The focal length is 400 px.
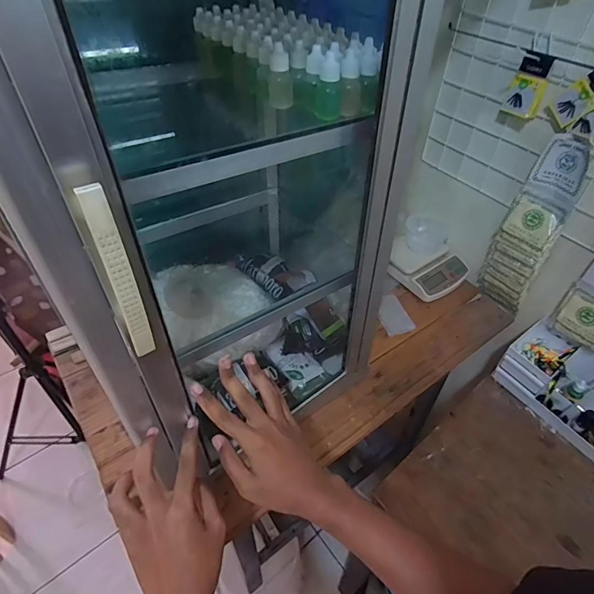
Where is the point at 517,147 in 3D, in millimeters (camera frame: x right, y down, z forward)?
(400, -271, 677)

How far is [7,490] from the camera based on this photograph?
4.329 ft

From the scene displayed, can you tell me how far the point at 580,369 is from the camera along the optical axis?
0.774m

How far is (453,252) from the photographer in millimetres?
893

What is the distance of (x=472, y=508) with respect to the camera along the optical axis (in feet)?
2.144

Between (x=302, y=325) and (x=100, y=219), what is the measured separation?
449mm

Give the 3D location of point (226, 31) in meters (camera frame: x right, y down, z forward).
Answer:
(-0.072, -0.276, 0.404)

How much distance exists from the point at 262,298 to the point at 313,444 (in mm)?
238

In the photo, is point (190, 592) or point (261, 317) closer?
point (190, 592)

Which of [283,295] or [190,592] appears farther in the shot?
[283,295]

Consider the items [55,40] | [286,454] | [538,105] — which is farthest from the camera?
[538,105]

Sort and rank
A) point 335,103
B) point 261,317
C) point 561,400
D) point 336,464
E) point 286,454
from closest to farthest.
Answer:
point 335,103 < point 286,454 < point 261,317 < point 561,400 < point 336,464

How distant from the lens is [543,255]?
701mm

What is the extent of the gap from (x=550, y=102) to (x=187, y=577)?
0.782m

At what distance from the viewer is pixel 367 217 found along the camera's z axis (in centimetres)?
44.0

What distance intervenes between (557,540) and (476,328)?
365mm

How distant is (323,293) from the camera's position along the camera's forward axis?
0.516m

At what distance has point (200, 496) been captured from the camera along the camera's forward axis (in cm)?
41.8

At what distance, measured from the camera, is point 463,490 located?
67.1 cm

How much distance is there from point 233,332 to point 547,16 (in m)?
0.655

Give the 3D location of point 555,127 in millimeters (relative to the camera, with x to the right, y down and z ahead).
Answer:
(427, -281, 610)

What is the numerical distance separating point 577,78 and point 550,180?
16.5cm

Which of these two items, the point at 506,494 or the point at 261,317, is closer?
the point at 261,317
